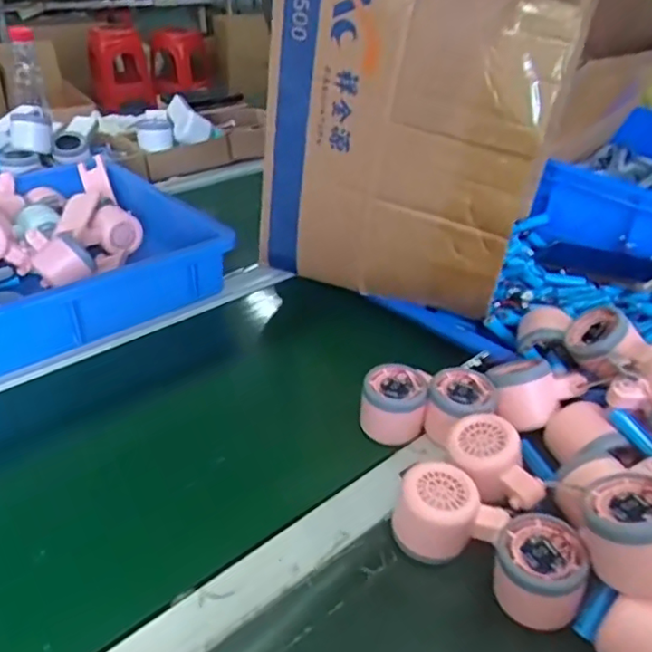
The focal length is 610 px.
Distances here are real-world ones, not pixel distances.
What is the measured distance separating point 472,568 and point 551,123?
584 mm

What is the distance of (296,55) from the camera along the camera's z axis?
22.38 inches

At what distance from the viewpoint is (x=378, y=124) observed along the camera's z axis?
0.562 meters

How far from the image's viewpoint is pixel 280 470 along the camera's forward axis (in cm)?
90.7

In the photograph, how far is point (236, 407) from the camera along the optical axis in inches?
34.56

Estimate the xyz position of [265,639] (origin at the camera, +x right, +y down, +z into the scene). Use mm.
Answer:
(-39, 204, 395)

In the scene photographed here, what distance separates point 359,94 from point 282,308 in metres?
0.313

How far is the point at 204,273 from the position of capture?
2.312 ft

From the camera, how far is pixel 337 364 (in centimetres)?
82.4

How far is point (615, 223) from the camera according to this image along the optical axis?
81.0cm

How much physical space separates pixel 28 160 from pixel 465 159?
718mm

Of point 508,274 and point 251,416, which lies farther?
point 251,416

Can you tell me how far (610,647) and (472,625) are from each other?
0.085 m

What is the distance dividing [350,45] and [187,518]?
0.685 meters

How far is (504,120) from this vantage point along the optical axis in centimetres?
50.8

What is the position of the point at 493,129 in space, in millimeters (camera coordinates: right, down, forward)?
(142, -166, 514)

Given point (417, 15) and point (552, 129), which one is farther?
point (552, 129)

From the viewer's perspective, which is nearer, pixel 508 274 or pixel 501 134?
pixel 501 134

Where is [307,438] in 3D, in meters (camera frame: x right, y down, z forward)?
(-0.027, 0.164, 0.885)

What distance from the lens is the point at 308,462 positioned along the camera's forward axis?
89.8 centimetres

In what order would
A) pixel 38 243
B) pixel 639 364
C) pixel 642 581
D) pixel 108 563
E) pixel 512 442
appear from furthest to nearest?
pixel 108 563 → pixel 38 243 → pixel 639 364 → pixel 512 442 → pixel 642 581

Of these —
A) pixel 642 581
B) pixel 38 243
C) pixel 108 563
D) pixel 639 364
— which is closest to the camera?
pixel 642 581

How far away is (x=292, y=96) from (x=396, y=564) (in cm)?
43.2
